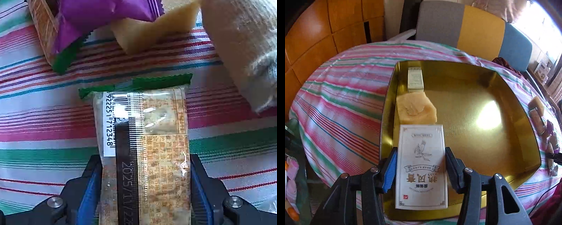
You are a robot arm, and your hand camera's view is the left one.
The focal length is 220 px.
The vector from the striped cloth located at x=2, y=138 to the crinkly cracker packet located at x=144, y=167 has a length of 13.1 cm.
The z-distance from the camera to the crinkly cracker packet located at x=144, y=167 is 10.3 cm.
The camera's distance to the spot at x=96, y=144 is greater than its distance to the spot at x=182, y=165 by 3.5 cm.
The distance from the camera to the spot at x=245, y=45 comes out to 8.6 cm.
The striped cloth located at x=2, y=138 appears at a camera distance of 16.0 cm.
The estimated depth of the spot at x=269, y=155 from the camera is 11.1 cm.
